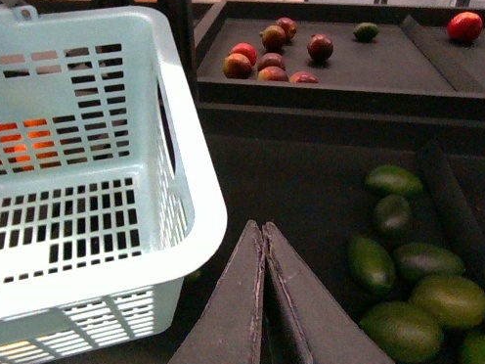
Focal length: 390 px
1. Pushing the basket at pixel (67, 193) from its right side in the image, would it travel toward the edge or the middle of the photo?
Options: the middle | the edge
the edge
2. Which side, left or right, should the arm veer to deliberately nudge the avocado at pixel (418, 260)?
Options: right | left
right
